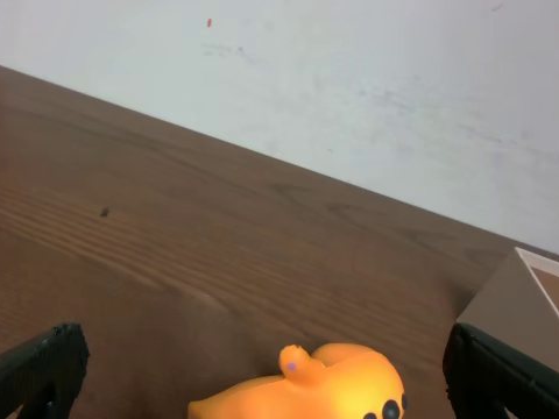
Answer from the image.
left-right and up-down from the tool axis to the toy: right by 4.6 centimeters and down by 10.8 centimeters
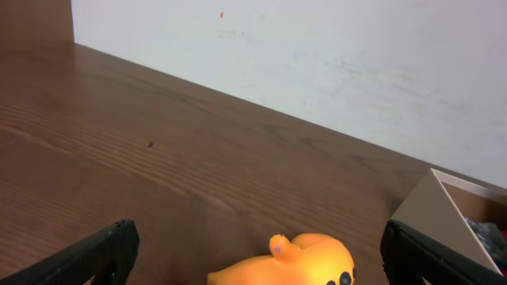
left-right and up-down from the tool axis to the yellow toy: right by 4.5 centimeters and down by 10.7 centimeters
